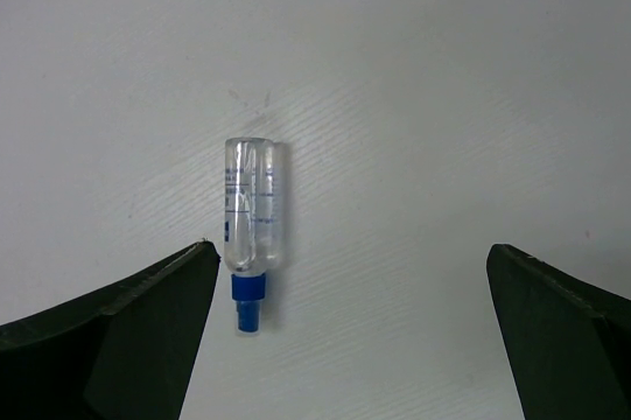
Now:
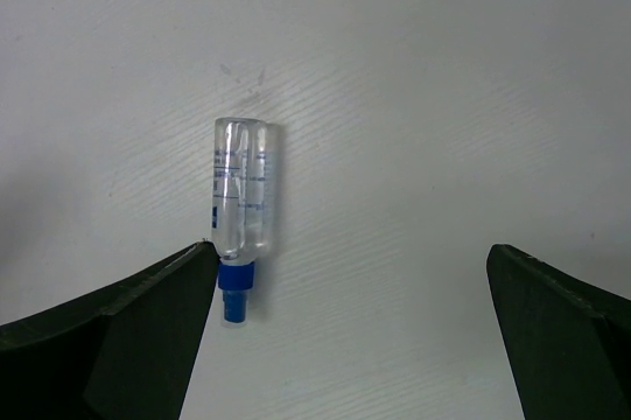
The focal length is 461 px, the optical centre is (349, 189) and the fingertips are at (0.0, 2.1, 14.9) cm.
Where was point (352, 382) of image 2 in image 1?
[363, 387]
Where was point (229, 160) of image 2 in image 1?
[239, 177]
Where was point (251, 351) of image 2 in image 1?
[265, 360]
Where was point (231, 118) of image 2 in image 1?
[240, 138]
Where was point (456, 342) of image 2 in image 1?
[463, 345]
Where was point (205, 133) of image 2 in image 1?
[217, 154]
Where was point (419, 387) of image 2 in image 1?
[428, 391]
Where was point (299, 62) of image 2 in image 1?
[302, 83]
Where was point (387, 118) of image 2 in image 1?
[387, 131]
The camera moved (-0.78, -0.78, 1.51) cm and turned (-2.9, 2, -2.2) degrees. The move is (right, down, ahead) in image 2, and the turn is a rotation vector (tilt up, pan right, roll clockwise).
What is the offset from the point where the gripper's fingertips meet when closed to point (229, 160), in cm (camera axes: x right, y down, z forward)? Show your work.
Same point in image 1: (239, 177)
Lens distortion: small
Without the rotation = (239, 177) rotated by (2.9, -2, 2.2) degrees = (223, 149)
Disparity in y = 149 − 160 = -11 px
Pixels from centre = 149 − 189 = -40 px
Depth = (focal length × move down − pixels from centre × move ahead) ÷ disparity = (461 × (-0.78) − (-40) × 1.51) ÷ (-11) = (-359.58 − (-60.4)) ÷ (-11) = -299.18 ÷ (-11) = 27.2 cm
Right of the camera = (x − centre x) × depth ÷ focal length = (229 − 349) × 27.2 ÷ 461 = -7.1 cm
Down from the camera = (y − centre y) × depth ÷ focal length = (160 − 189) × 27.2 ÷ 461 = -1.7 cm
From the fingertips = (right, down, depth) − fingertips = (-7.1, -1.7, 27.2) − (0.0, 2.1, 14.9) = (-7.1, -3.8, 12.3) cm
Would closing now pinch that exact spot? no
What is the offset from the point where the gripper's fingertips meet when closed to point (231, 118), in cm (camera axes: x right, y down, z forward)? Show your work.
Same point in image 1: (240, 138)
Lens distortion: small
Without the rotation = (240, 138) rotated by (2.9, -2, 2.2) degrees = (225, 109)
Disparity in y = 109 − 118 = -9 px, too small to triangulate
Estimated depth ≈ 27.9 cm
Right of the camera = (x − centre x) × depth ÷ focal length = (231 − 349) × 27.9 ÷ 461 = -7.1 cm
Down from the camera = (y − centre y) × depth ÷ focal length = (118 − 189) × 27.9 ÷ 461 = -4.3 cm
From the fingertips = (right, down, depth) − fingertips = (-7.1, -4.3, 27.9) − (0.0, 2.1, 14.9) = (-7.1, -6.4, 13.0) cm
Would closing now pinch that exact spot? no
